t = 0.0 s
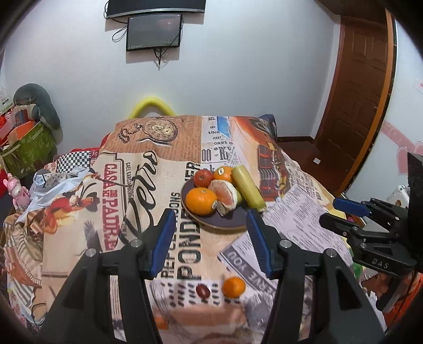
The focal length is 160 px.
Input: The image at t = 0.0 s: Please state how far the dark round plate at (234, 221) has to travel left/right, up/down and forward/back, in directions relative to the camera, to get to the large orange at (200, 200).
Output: left by 2.7 inches, up by 1.9 inches and back by 0.7 inches
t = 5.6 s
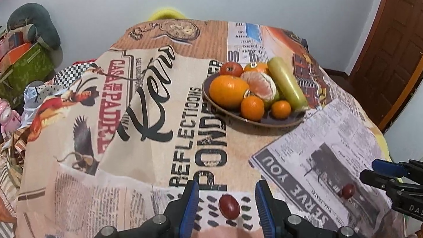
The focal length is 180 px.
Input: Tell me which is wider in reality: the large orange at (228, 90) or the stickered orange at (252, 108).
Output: the large orange
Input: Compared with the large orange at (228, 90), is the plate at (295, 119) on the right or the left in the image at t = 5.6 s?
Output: right
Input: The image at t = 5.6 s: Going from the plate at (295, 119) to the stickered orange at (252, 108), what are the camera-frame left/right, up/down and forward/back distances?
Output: left by 3.1 inches, up by 0.4 inches and back by 1.5 inches
